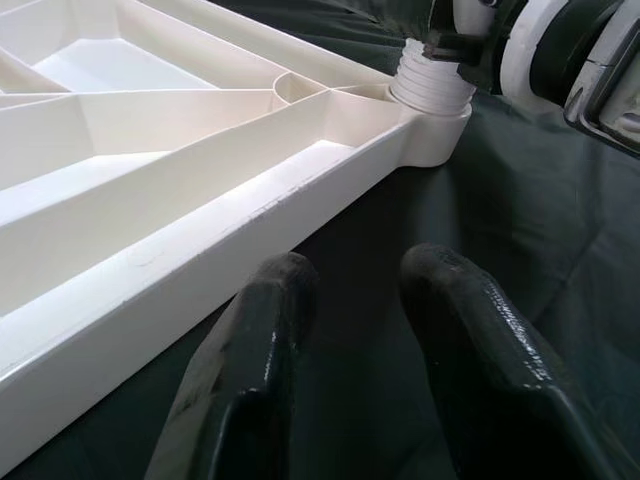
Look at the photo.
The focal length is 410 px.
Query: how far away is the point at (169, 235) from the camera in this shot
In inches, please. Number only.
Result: 6.5
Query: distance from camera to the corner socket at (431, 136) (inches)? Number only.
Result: 9.3
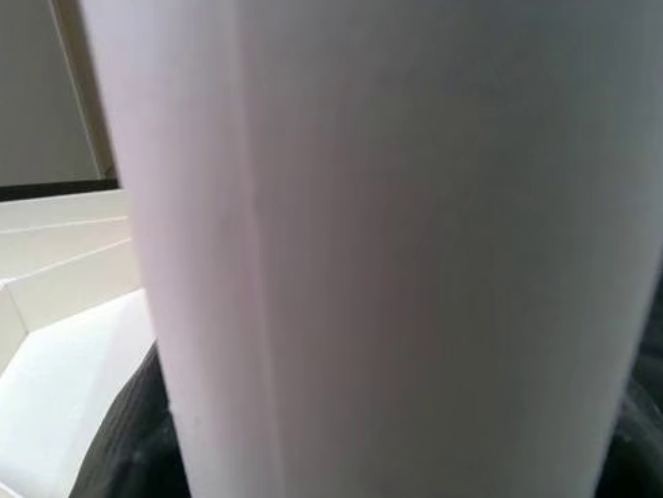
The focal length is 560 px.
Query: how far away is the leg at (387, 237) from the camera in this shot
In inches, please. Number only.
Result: 1.8
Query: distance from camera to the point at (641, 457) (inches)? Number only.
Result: 2.5
